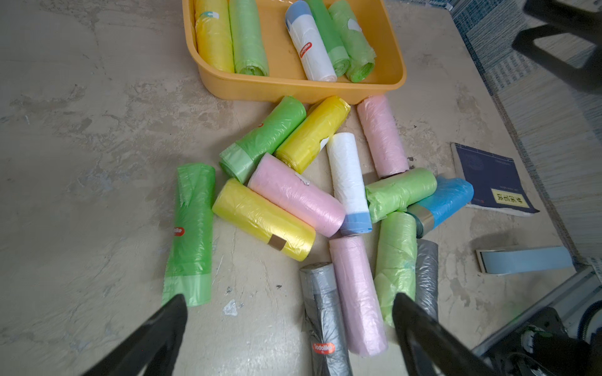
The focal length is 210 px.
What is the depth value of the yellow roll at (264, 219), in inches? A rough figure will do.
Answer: It's roughly 10 inches from the lens.
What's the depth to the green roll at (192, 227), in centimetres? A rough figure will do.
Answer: Maybe 23 centimetres.
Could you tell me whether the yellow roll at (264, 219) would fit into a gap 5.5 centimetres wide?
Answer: Yes.
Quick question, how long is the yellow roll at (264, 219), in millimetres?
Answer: It's 125 millimetres long.
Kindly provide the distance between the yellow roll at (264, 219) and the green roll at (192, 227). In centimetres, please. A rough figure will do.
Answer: My estimate is 8 centimetres.
